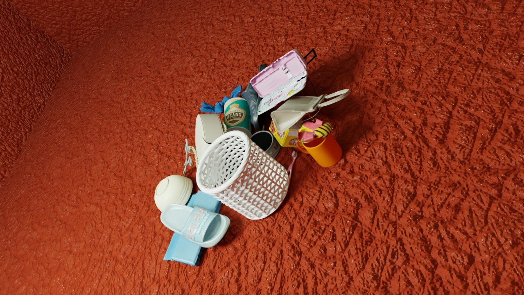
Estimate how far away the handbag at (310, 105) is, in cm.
103.1
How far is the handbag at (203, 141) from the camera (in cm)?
121.7
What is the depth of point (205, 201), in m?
1.143
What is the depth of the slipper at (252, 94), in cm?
128.8
